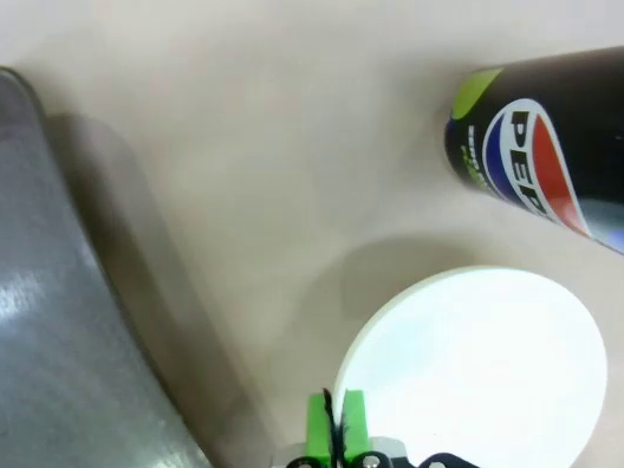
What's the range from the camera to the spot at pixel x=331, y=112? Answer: 6.1in
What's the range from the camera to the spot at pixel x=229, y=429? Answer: 7.4in
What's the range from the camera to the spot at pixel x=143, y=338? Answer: 6.8in
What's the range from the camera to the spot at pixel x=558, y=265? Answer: 6.9in
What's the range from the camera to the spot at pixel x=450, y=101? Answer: 6.1in
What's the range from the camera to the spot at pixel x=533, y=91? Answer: 3.6in
